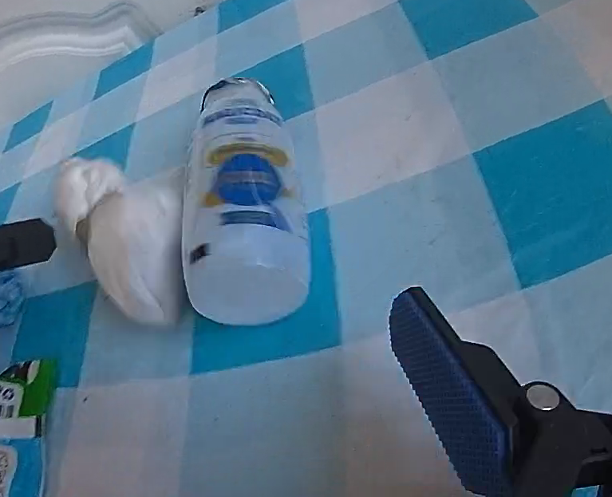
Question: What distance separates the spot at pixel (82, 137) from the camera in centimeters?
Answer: 30.7 centimeters

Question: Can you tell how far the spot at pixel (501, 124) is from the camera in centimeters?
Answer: 16.9 centimeters

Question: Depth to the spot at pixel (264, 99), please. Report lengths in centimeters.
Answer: 20.6 centimeters

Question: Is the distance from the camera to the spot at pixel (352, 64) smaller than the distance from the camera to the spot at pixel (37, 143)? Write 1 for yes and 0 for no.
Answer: 1

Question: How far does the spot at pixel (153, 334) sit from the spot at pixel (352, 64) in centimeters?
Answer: 15.1 centimeters

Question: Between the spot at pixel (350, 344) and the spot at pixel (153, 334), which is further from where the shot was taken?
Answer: the spot at pixel (153, 334)

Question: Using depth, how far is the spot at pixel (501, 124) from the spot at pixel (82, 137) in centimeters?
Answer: 26.8 centimeters

